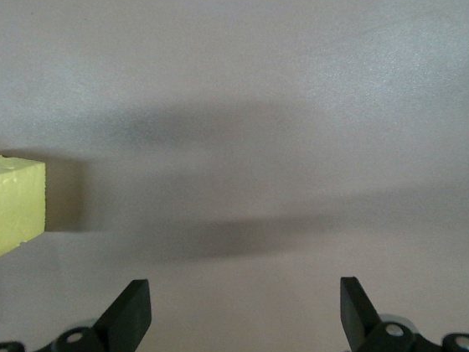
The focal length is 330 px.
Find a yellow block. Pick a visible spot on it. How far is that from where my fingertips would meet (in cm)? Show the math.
Where the fingertips would meet: at (246, 282), depth ≈ 16.4 cm
Yellow block: at (20, 177), depth ≈ 22.7 cm
Forward = object depth - fingertip depth = 22.7 - 16.4 = 6.3 cm
Right of the fingertips ≈ -16.4 cm
Down from the fingertips ≈ -5.0 cm
Distance = √(forward² + right² + down²) = √(6.3² + (-16.4)² + (-5.0)²) = 18.3 cm
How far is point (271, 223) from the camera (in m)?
0.252
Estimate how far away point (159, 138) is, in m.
0.243
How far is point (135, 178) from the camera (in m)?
0.250
